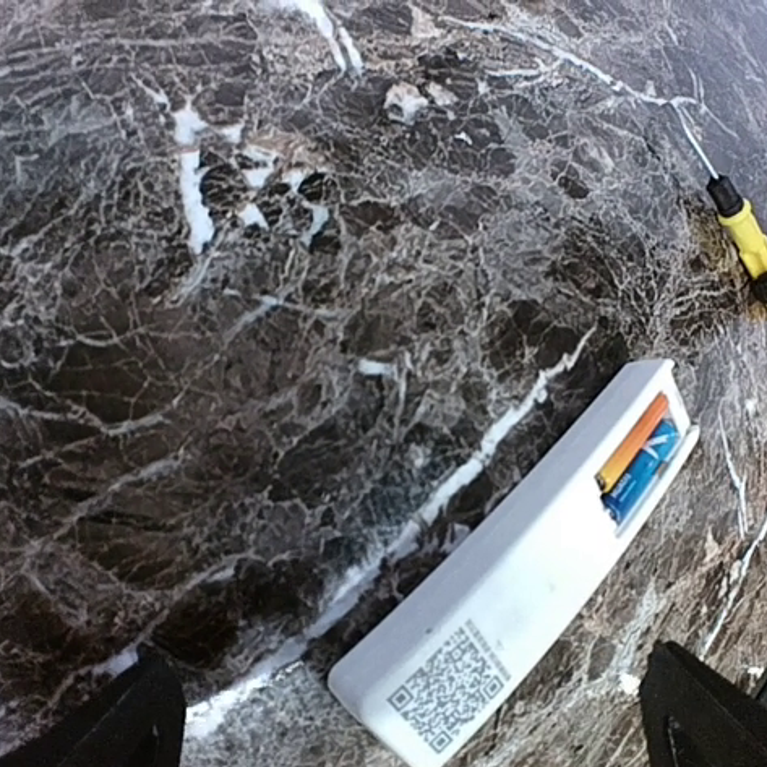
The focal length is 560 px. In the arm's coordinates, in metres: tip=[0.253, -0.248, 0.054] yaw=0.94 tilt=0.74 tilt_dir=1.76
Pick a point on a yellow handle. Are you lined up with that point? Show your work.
Yellow handle: at (756, 250)
Where the gripper would land if lowered vertically: (322, 625)
Offset right in the picture ≈ 0.228 m
Offset up in the picture ≈ 0.138 m
Picture right, in the arm's axes = (cos(yaw), sin(yaw)) = (cos(0.94), sin(0.94)) = (0.590, 0.808)
Picture up, in the arm's axes = (-sin(yaw), cos(yaw)) = (-0.808, 0.590)
Move = offset right × picture right + offset up × picture up = 0.228 × (0.590, 0.808) + 0.138 × (-0.808, 0.590) = (0.023, 0.266) m
New position = tip + move = (0.253, -0.248) + (0.023, 0.266) = (0.276, 0.018) m
Distance to move = √(0.023² + 0.266²) = 0.267 m
Lined up (within 0.02 m)? 0.267 ≥ 0.02, so no
